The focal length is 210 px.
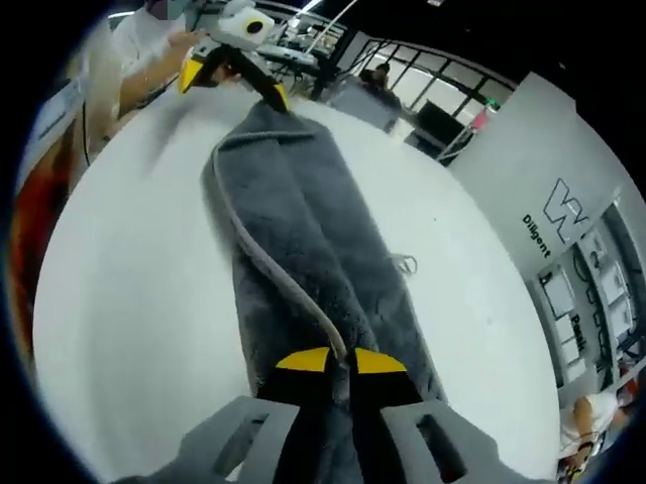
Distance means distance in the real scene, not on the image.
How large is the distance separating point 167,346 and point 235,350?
4.9 centimetres

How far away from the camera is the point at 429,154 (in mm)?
2330

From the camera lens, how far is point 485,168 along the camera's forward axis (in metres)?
1.951

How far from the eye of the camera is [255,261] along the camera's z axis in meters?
0.149

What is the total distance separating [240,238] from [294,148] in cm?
20.2

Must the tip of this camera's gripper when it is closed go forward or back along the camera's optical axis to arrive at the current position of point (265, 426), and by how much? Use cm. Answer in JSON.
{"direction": "back", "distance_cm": 8.0}

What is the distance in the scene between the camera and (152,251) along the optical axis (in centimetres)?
12.2

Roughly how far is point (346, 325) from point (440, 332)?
15.0cm

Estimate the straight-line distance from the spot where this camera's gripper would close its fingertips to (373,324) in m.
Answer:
0.056

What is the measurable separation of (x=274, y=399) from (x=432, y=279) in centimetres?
26.0

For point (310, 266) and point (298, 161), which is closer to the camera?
point (310, 266)

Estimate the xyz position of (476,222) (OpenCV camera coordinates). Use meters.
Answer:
(0.481, -0.099, 0.604)

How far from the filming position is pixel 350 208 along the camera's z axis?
266 mm

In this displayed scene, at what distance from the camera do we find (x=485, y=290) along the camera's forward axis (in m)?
0.347

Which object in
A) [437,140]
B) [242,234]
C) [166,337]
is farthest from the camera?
[437,140]

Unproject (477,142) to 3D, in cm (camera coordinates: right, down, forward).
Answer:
(174.8, -132.8, 192.6)

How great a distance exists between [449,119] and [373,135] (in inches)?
117.01

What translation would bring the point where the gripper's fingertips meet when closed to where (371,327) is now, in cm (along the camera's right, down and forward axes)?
(2.1, 1.0, 4.8)

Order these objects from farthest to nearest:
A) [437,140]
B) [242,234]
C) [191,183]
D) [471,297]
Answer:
[437,140], [471,297], [191,183], [242,234]

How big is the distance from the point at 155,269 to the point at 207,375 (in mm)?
84

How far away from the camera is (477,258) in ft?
1.365

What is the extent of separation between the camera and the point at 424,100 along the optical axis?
315.6cm

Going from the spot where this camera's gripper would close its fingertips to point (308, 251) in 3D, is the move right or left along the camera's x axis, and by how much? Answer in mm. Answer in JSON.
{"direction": "left", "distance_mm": 31}

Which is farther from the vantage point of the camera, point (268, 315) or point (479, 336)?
point (479, 336)

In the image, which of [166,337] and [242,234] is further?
[242,234]

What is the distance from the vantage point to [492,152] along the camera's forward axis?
1827mm

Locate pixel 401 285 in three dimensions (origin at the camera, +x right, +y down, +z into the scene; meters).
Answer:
(0.073, 0.038, 0.224)
